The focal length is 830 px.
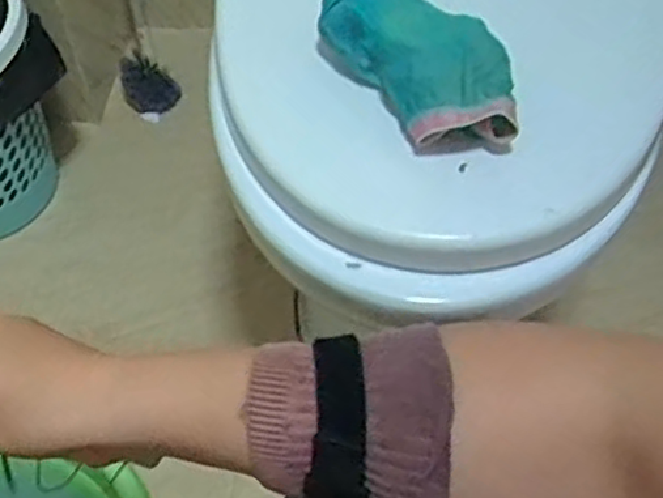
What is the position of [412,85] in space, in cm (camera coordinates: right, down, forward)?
(5.1, -10.5, 53.3)

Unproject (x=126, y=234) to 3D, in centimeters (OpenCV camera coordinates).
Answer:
(-27.0, -1.9, 106.9)

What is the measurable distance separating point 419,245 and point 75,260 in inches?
24.33

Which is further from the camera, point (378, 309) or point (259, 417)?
point (378, 309)

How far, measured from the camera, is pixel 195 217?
43.24 inches

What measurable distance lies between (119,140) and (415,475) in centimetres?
88.7

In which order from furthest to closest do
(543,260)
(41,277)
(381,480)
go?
(41,277) > (543,260) > (381,480)

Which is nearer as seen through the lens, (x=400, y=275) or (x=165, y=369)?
(x=165, y=369)

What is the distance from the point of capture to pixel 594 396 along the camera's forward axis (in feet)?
1.10

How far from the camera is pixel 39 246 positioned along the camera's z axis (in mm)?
1013

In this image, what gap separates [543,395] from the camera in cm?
34.3

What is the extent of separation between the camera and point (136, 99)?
1142 millimetres

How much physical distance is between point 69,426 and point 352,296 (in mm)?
229

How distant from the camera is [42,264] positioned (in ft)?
3.27

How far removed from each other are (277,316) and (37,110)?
0.39 m

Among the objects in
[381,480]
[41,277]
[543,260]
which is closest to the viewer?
[381,480]

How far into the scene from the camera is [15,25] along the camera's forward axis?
87.9 cm

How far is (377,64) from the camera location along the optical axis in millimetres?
552

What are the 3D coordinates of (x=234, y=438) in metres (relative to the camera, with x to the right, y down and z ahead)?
(-0.042, 0.081, 0.357)

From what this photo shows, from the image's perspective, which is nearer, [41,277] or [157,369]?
[157,369]

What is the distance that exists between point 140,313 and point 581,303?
1.652 feet

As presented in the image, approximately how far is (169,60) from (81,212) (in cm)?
24.7

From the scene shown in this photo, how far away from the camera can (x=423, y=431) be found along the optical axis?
1.120 ft
